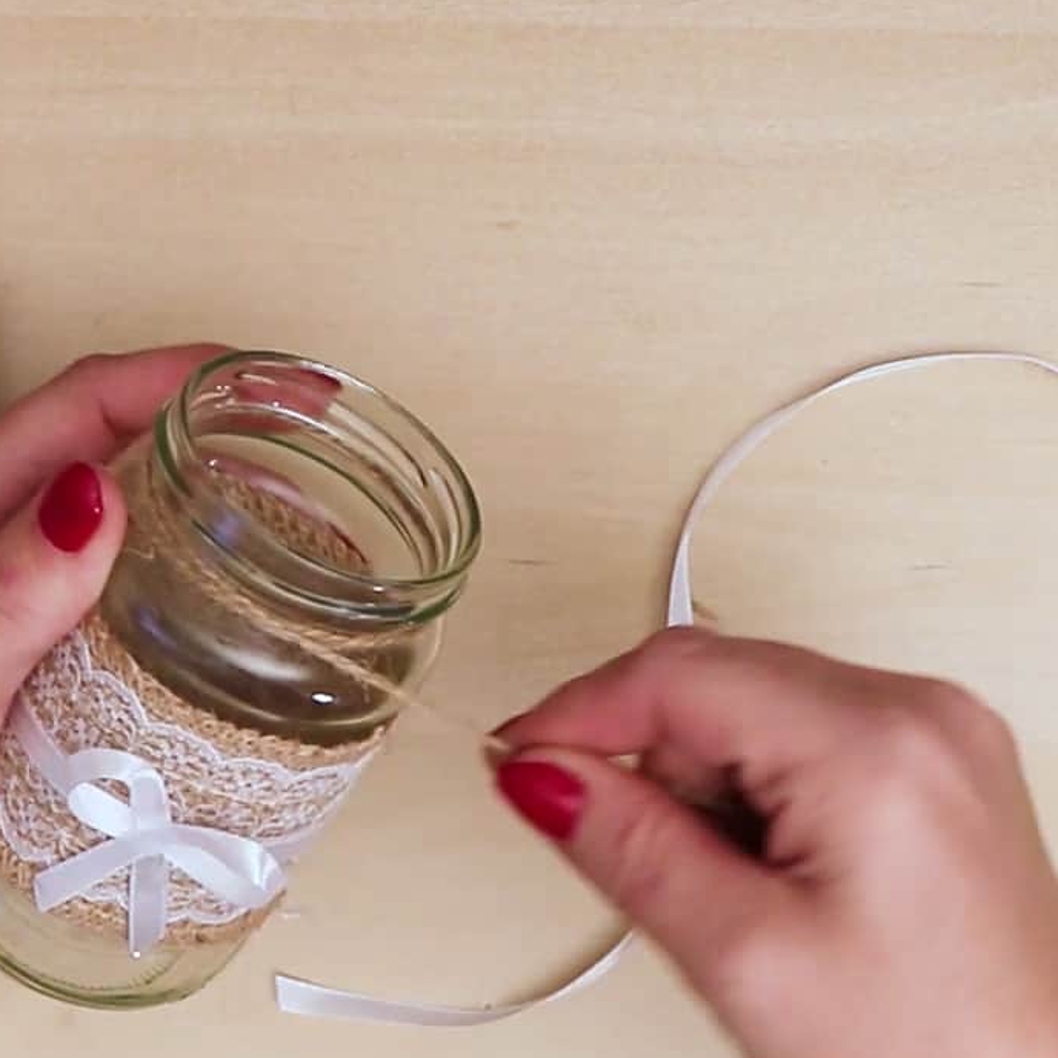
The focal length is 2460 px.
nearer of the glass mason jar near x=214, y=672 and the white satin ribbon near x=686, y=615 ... the glass mason jar
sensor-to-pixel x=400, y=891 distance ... 587 millimeters
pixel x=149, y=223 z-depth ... 596 millimeters
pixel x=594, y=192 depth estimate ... 600 millimeters
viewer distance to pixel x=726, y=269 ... 601 millimeters
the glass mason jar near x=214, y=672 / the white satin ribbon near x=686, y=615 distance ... 163 millimeters
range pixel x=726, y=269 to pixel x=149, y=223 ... 141 millimeters
